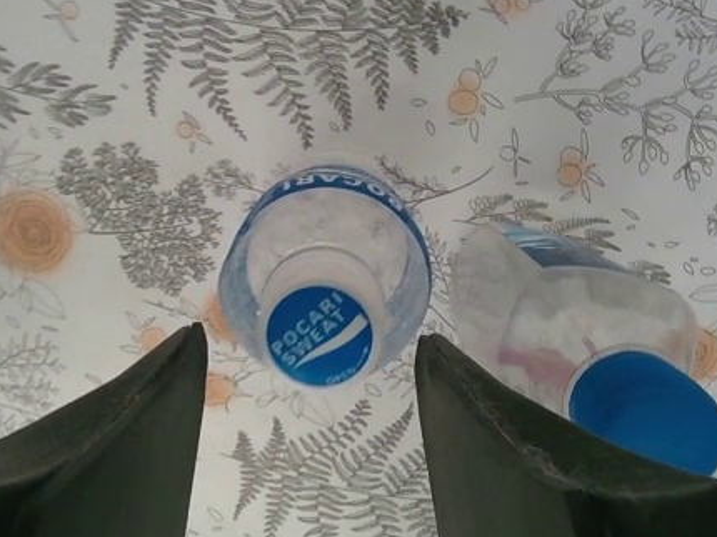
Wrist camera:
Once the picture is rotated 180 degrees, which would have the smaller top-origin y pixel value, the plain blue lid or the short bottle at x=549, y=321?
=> the plain blue lid
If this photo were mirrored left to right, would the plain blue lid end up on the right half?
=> no
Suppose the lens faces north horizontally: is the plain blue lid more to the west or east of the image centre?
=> east
